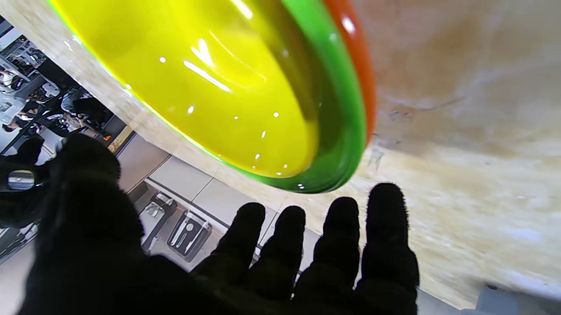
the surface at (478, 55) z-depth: 3.7 inches.
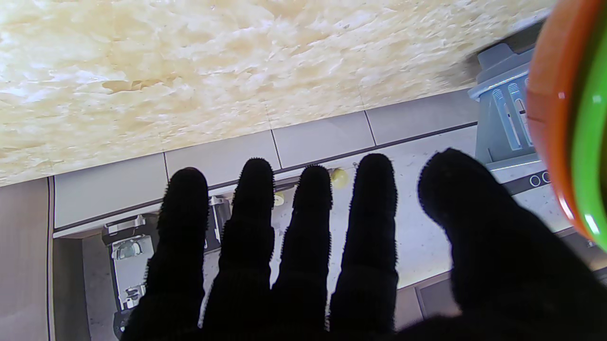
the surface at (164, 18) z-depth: 8.0 inches.
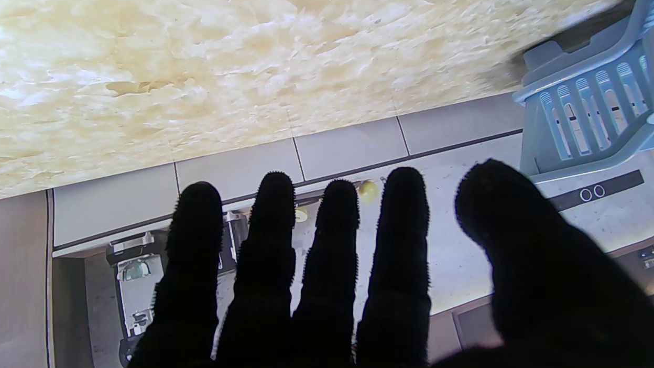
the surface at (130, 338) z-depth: 17.6 inches.
